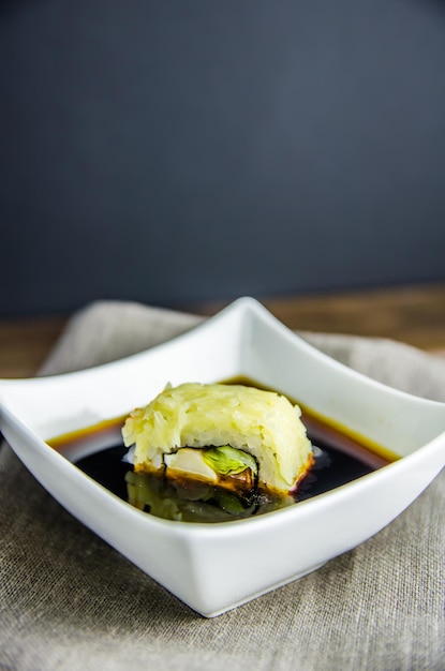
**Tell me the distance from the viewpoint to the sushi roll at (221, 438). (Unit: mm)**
315 mm

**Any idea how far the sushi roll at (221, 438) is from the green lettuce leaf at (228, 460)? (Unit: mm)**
6 mm

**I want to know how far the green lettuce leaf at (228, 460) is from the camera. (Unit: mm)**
312 mm

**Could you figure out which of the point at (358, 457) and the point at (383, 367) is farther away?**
the point at (383, 367)

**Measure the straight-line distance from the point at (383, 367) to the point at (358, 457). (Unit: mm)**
73 mm

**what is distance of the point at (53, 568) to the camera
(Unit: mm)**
311 mm

